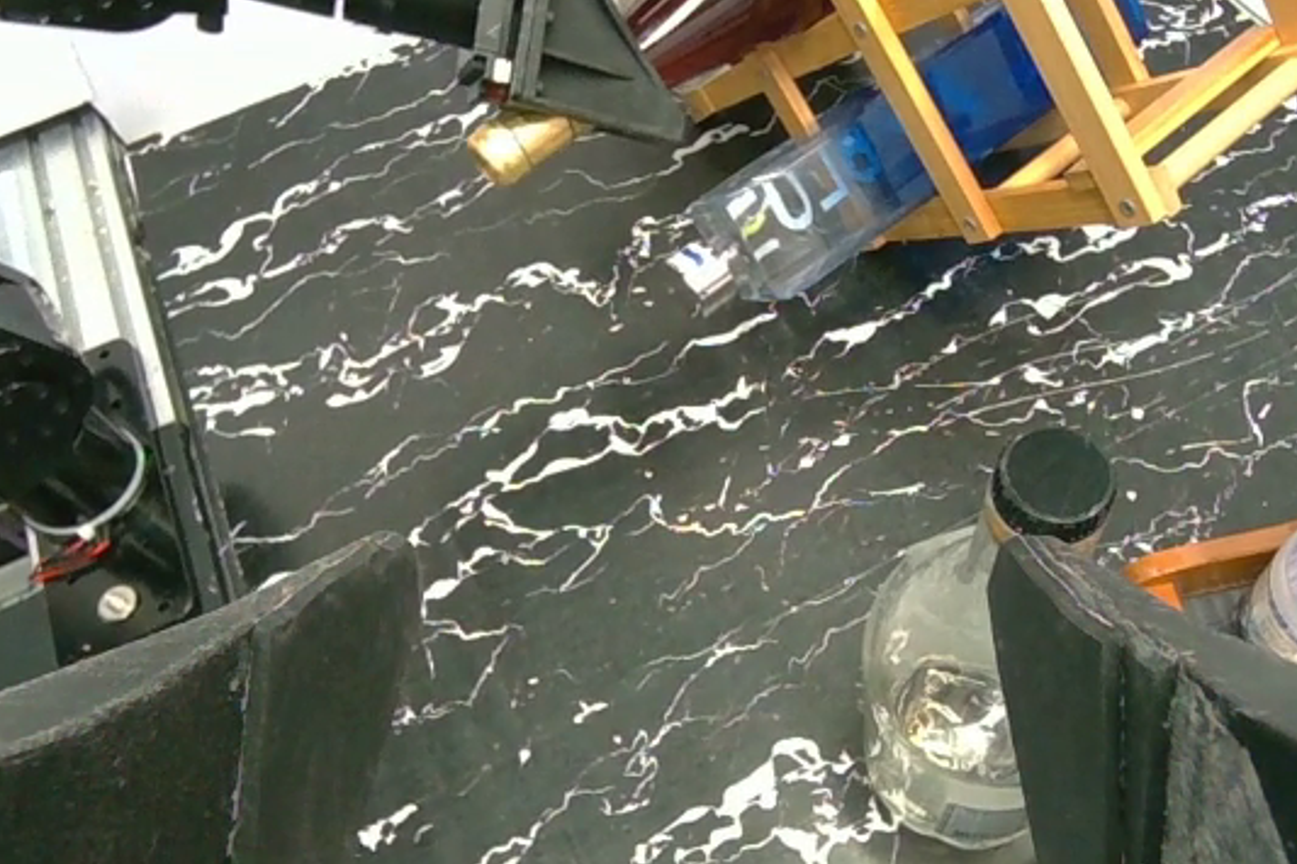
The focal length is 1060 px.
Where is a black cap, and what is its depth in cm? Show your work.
Pixel: (1050, 487)
Edge pixels: (993, 473), (1113, 492)
Size in the image = √((1113 − 993)² + (492 − 473)²) = 121 px
Real size ≈ 2.8 cm
Distance from the camera = focal length × real size / size in the image = 1060 × 2.8 / 121 = 24.5 cm
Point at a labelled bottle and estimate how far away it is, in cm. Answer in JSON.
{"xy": [942, 755], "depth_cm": 34.2}
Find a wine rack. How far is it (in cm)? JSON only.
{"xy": [1135, 135], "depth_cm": 43.1}
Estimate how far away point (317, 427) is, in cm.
58.2
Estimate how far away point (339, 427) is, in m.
0.581
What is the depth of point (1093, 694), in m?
0.108
